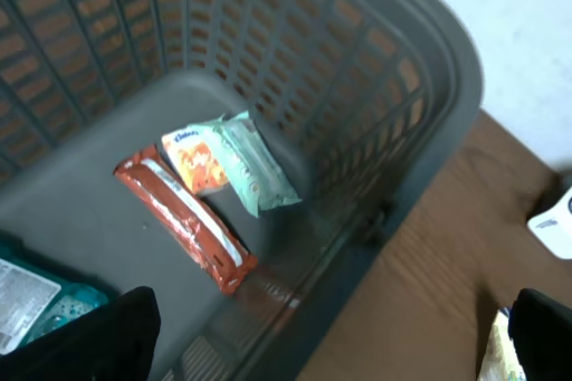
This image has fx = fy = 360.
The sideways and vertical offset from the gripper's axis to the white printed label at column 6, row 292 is 25.7 cm left and 13.1 cm down.
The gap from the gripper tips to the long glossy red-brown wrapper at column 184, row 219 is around 31.2 cm.
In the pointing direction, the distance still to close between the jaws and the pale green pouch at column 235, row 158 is 29.1 cm.
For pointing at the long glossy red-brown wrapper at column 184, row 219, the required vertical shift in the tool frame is down.
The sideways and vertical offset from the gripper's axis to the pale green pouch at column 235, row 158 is 10.5 cm left and 7.8 cm down.
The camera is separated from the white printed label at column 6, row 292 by 28.3 cm.
